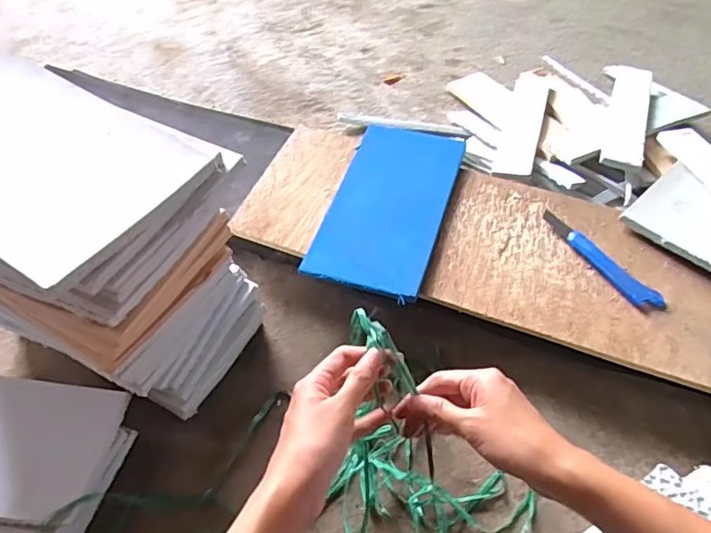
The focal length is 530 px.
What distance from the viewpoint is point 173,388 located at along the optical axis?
55.6cm

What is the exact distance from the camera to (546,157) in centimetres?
79.1

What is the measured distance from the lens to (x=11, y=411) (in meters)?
0.564

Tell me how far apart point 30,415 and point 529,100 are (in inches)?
32.61

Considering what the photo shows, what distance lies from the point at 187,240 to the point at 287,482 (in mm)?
224

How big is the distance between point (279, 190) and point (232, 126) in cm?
18.0

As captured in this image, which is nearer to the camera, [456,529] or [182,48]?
[456,529]

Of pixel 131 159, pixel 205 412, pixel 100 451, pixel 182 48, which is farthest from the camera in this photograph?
pixel 182 48

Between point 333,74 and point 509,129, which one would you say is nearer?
point 509,129

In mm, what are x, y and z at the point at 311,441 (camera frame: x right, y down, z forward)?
(-26, 107, 327)

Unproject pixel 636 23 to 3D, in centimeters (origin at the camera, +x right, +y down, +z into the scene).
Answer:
(55.5, -48.0, 103.4)

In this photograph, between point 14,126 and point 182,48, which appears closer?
point 14,126

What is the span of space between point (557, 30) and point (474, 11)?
185mm

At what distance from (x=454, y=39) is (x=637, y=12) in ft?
1.226

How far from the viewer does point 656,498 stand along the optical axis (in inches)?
11.65

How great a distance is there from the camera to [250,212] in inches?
29.03

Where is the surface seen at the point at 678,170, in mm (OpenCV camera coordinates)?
(456, -135, 737)

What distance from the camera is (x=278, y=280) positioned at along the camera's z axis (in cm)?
74.6

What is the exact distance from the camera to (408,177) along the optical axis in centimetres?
74.3

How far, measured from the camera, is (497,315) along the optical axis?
2.045 feet

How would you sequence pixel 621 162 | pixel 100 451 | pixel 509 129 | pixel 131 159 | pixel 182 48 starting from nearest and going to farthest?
pixel 131 159, pixel 100 451, pixel 621 162, pixel 509 129, pixel 182 48

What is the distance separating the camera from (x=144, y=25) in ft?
3.682

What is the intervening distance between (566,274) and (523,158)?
0.216 m
